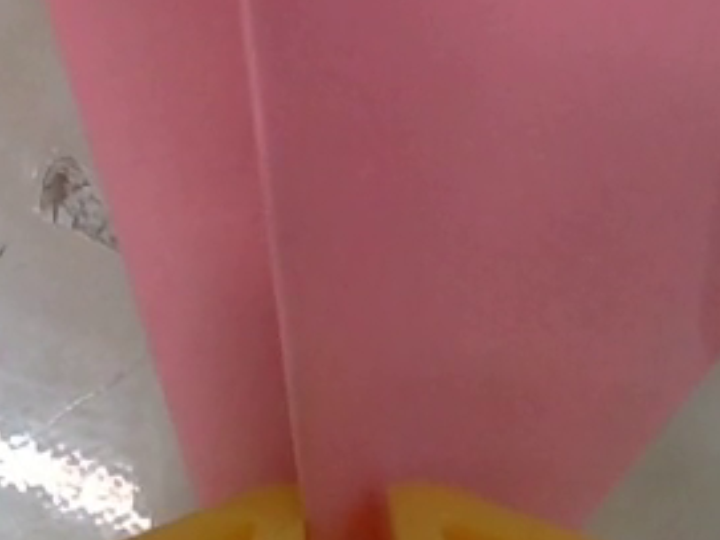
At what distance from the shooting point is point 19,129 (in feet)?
0.32

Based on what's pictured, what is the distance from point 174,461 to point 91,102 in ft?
0.11

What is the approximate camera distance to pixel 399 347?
9.7 cm

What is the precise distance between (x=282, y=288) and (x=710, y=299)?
39 mm

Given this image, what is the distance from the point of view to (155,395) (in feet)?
0.33

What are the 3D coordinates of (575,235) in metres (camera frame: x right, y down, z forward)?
(0.019, -0.003, 0.094)

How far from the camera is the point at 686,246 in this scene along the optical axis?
0.308 ft

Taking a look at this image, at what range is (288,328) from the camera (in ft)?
0.32

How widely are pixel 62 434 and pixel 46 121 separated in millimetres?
30

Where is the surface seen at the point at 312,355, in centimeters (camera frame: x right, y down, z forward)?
(-0.4, 0.8, 9.7)

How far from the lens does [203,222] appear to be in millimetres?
96

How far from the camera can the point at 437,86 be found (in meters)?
0.09

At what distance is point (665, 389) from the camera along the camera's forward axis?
9.7cm

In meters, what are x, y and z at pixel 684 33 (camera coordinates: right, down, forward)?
(0.028, -0.021, 0.090)

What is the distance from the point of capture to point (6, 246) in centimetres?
9.8

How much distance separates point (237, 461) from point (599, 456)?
3.3 cm

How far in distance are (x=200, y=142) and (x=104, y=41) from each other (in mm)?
13
